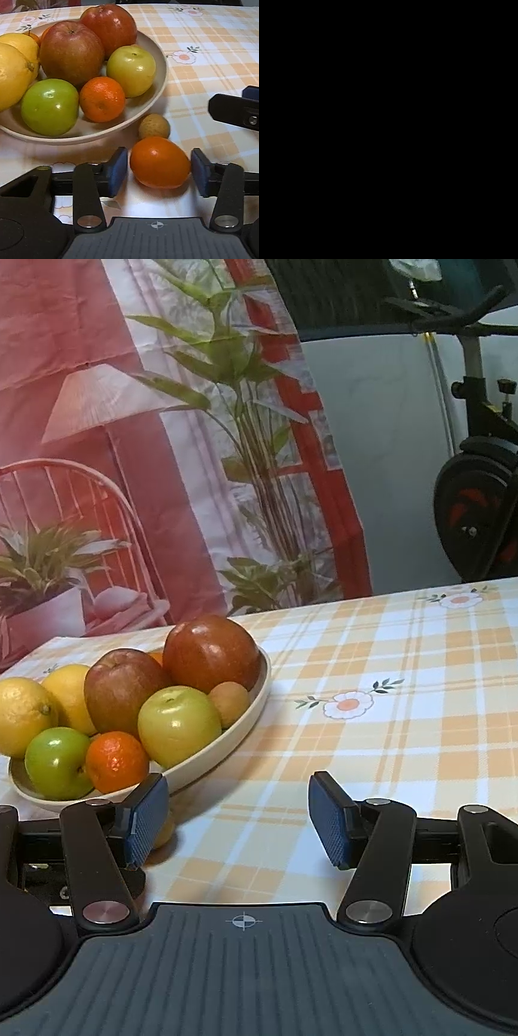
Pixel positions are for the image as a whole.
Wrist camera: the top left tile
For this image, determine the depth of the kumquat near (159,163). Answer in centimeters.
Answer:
approx. 13.7 cm
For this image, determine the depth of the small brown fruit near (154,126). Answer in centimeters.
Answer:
approx. 17.8 cm
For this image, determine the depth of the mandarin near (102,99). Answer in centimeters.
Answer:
approx. 17.8 cm
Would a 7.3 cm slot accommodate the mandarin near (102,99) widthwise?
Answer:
yes
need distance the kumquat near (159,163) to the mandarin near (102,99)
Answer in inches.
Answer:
approx. 2.8 in
